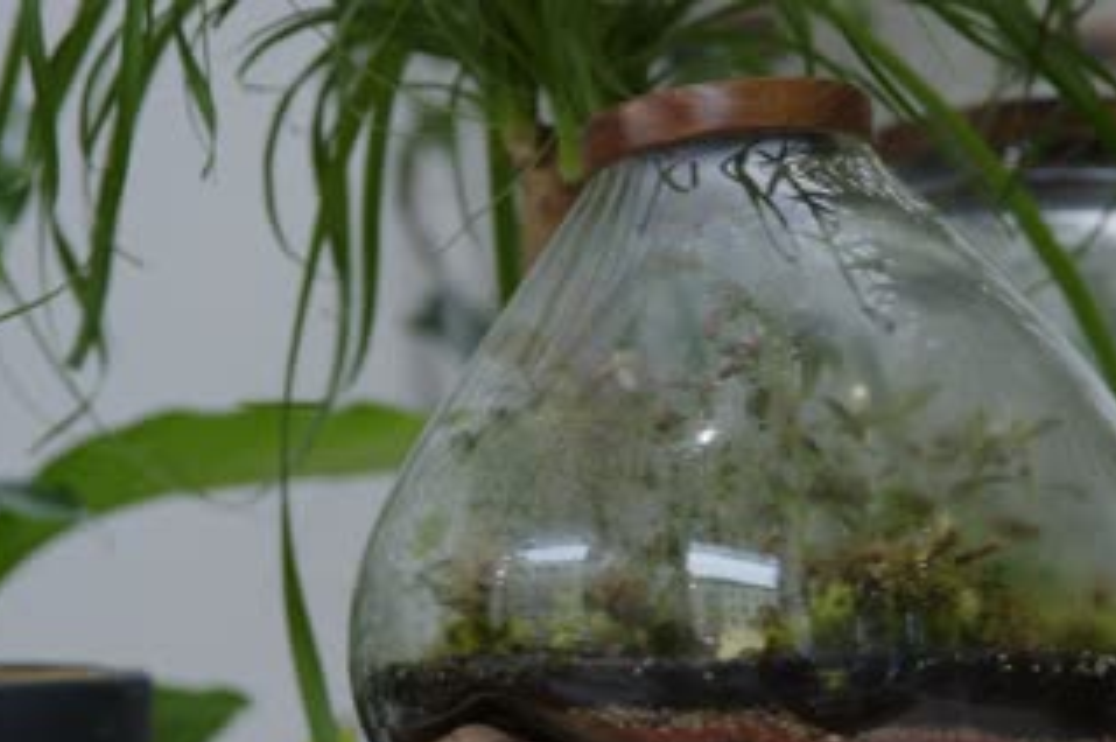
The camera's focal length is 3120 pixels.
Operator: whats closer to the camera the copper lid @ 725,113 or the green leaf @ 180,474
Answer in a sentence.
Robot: From the camera's viewpoint, the closer of the copper lid @ 725,113 and the green leaf @ 180,474 is the copper lid.
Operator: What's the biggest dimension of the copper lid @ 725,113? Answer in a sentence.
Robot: Based on the photo, the length of the copper lid @ 725,113 is estimated at 0.083 m.
